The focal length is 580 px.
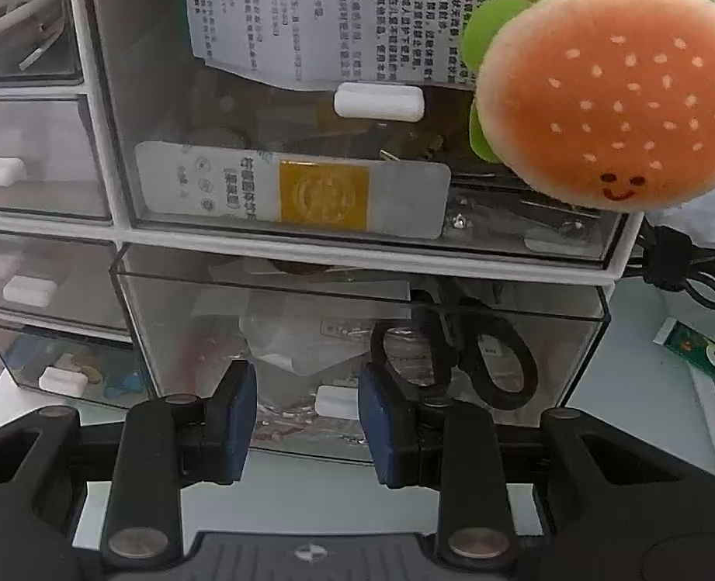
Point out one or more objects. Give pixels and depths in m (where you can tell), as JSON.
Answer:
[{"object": "white drawer cabinet", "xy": [102, 78], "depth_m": 0.127}, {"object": "small white drawer handle", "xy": [335, 402]}]

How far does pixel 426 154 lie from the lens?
0.14 m

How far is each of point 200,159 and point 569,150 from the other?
0.299ft

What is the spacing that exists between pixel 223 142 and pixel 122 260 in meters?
0.05

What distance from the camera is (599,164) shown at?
0.331ft

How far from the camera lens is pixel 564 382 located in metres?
0.18

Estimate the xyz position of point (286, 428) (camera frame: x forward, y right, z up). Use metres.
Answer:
(0.201, -0.025, -0.050)

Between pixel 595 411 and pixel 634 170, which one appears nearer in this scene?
pixel 634 170

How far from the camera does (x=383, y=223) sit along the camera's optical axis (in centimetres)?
15.1

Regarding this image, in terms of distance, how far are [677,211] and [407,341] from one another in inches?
8.99

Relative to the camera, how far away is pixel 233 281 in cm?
17.1

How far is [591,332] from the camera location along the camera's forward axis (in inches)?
6.55

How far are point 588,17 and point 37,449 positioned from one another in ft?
0.36

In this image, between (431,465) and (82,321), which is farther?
(82,321)

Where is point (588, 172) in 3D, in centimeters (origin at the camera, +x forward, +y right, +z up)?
(10.3, 4.5, 2.2)

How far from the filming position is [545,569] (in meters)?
0.05

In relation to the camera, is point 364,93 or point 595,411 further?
point 595,411

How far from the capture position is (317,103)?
0.434ft
